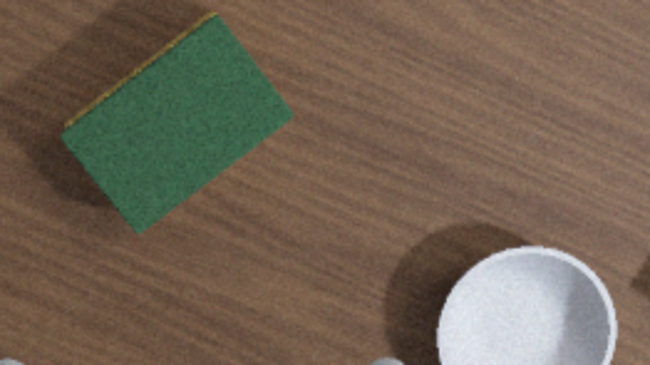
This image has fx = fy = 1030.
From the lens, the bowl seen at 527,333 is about 51.1 cm away.
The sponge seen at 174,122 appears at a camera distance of 43.3 cm.
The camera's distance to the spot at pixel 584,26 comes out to 48.7 cm.
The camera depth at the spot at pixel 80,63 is 45.3 cm.
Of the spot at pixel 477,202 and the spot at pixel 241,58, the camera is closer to the spot at pixel 241,58.
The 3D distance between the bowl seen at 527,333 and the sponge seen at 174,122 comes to 20.0 cm.
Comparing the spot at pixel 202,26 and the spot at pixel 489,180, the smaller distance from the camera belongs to the spot at pixel 202,26.
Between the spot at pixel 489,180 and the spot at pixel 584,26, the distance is 8.3 cm.
